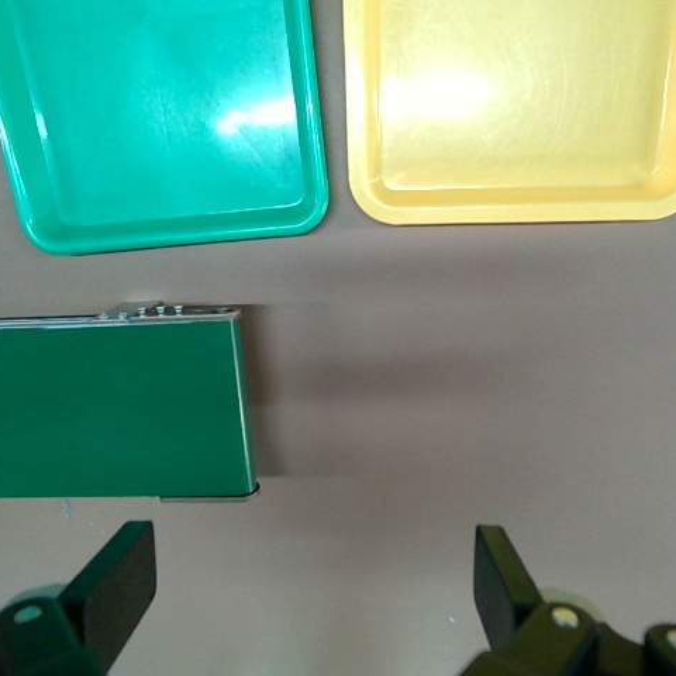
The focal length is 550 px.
remaining fingertip advance to the green tray at (159, 120)? ~29.6 cm
Camera-to-yellow tray at (500, 111) range? ~41.8 cm
in the cam frame, jaws up or down toward the yellow tray at (500, 111) up
Is the green tray at (159, 120) higher or lower than the gripper's aim point in the wrist camera, and by what distance? up 20.3 cm
